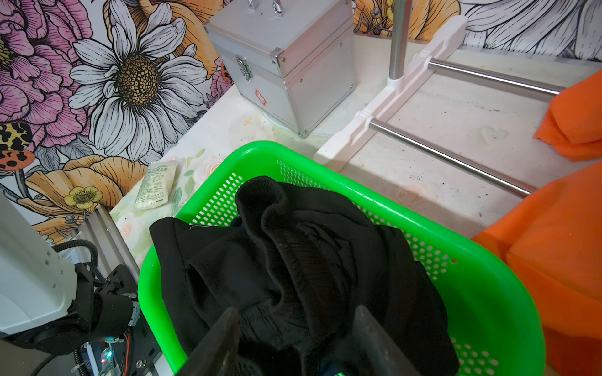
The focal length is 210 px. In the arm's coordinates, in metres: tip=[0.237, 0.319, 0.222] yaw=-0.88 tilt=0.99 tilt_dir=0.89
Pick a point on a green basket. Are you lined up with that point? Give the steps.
Green basket: at (496, 333)
Spot straight below the gripper: (328, 318)
Gap right in the image ≈ 0.129 m
Gap up in the image ≈ -0.008 m
Image right, in the arm's axes = (cos(yaw), sin(yaw)) = (cos(-0.88), sin(-0.88)) = (0.637, -0.771)
Image up, in the arm's axes = (-sin(yaw), cos(yaw)) = (0.771, 0.637)
Move = gap right × image right + gap up × image up = 0.129 × (0.637, -0.771) + (-0.008) × (0.771, 0.637) = (0.076, -0.105) m
Target = tip + move = (0.237, 0.319) + (0.076, -0.105) = (0.313, 0.214) m
Length of the move = √(0.076² + (-0.105)²) = 0.130 m
Lined up (within 0.02 m)? 0.130 ≥ 0.02, so no
